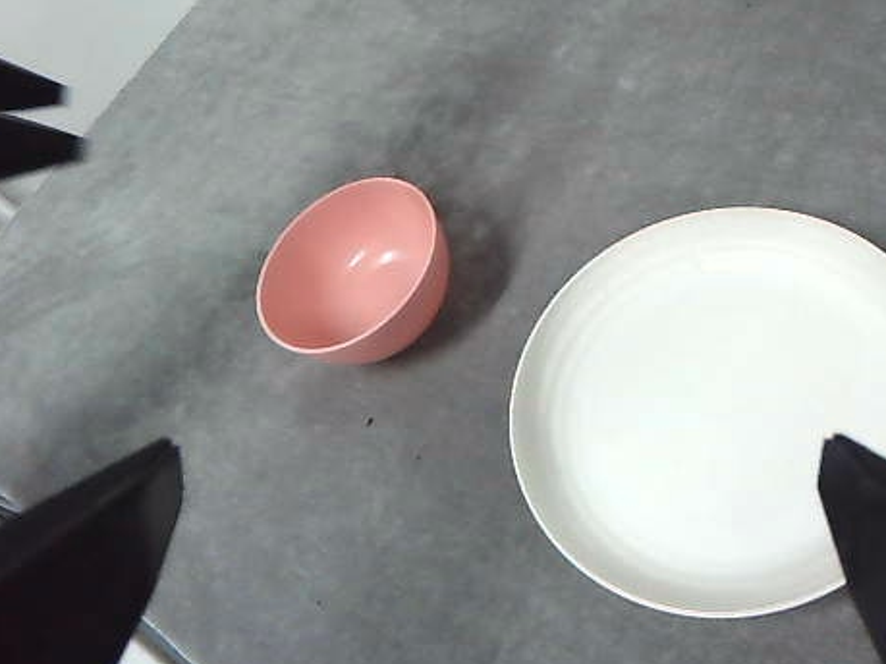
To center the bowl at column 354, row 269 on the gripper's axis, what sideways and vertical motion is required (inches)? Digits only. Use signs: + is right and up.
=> -3.6, -5.3
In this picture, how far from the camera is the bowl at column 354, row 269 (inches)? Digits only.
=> 21.6
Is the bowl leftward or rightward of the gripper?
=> left
